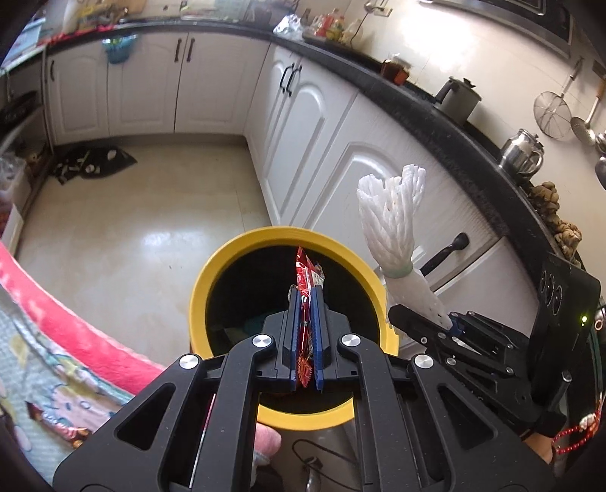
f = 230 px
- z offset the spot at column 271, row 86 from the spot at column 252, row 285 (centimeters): 48.8
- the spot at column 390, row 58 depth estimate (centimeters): 48.5
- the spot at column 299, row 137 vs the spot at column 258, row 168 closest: spot at column 299, row 137
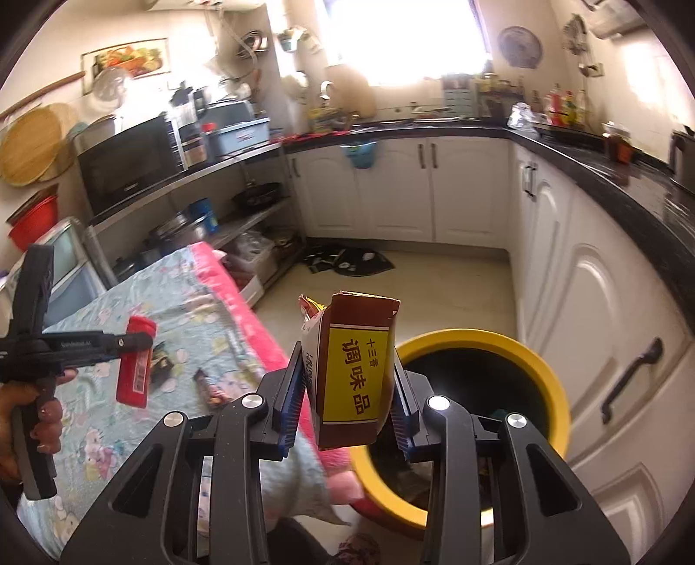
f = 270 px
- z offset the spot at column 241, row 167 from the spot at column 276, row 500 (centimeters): 142.7
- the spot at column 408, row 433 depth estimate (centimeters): 6.7
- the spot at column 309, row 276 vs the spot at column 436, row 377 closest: spot at column 436, row 377
